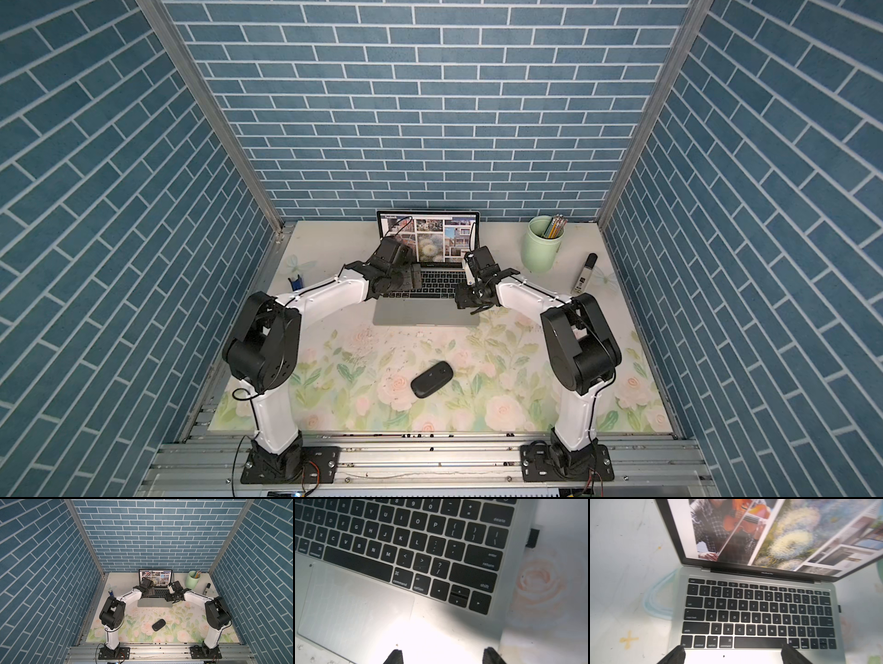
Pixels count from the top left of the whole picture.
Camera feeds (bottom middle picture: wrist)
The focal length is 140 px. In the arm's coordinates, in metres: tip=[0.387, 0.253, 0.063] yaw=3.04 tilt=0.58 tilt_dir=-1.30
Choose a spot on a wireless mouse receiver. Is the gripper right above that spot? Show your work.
Wireless mouse receiver: pixel (532, 537)
Spot straight below the gripper: (450, 633)
Gap right in the image ≈ 0.072 m
Gap up in the image ≈ 0.081 m
Image right, in the arm's axes = (cos(yaw), sin(yaw)) = (cos(3.04), sin(3.04)) = (-0.995, 0.101)
Image up, in the arm's axes = (-sin(yaw), cos(yaw)) = (-0.101, -0.995)
Move = gap right × image right + gap up × image up = 0.072 × (-0.995, 0.101) + 0.081 × (-0.101, -0.995) = (-0.080, -0.073) m
Goal = tip + move = (0.387, 0.253) + (-0.080, -0.073) = (0.307, 0.180) m
Distance to move = √((-0.080)² + (-0.073)²) = 0.108 m
Lined up (within 0.02 m)? 0.108 ≥ 0.02, so no
